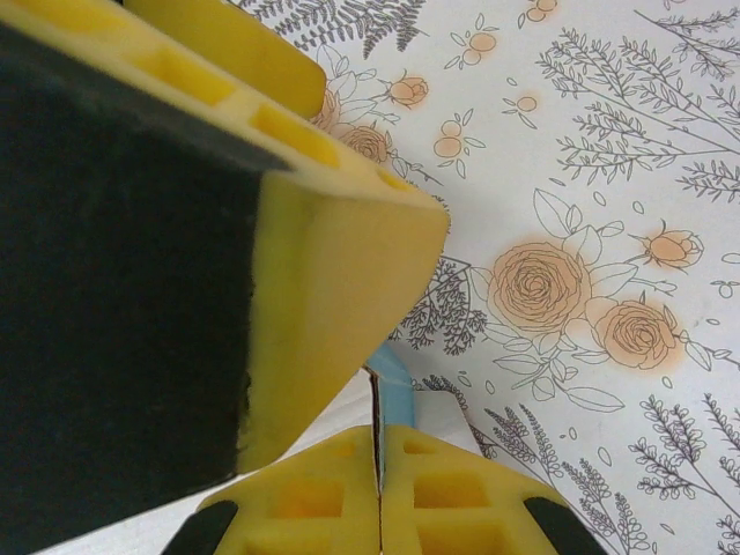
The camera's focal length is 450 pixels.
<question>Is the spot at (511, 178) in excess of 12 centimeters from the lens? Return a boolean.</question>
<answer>true</answer>
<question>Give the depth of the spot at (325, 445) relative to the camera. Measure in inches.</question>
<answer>3.2 inches</answer>
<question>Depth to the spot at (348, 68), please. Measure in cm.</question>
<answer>23.9 centimeters</answer>
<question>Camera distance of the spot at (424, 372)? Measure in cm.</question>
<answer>18.9 centimeters</answer>
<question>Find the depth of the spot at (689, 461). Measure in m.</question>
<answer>0.161 meters</answer>
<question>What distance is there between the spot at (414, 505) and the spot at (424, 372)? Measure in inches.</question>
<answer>5.0 inches</answer>
